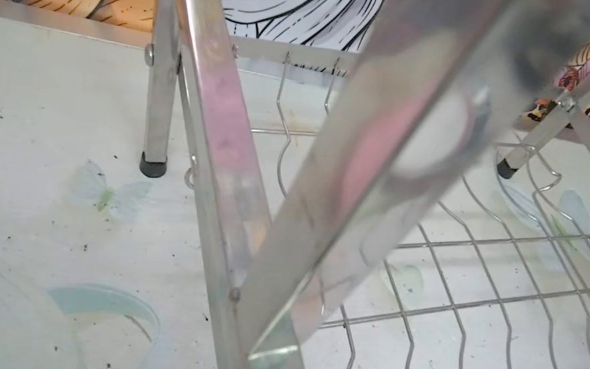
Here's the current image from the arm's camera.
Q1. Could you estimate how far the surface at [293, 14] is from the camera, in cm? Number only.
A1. 38.7

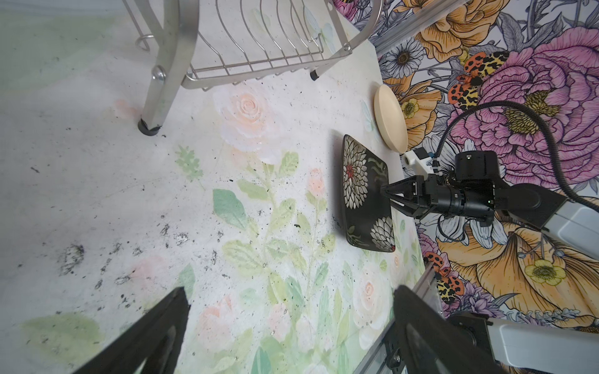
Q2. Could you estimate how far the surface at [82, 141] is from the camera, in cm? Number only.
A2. 15.9

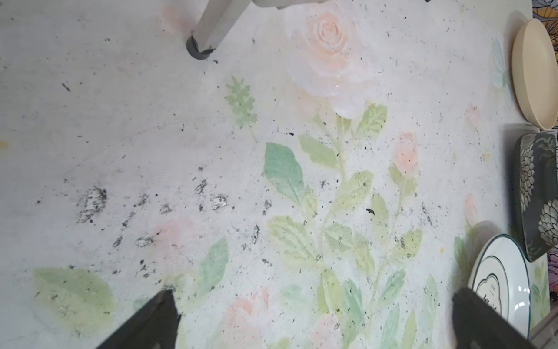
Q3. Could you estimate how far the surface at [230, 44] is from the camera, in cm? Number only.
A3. 21.3

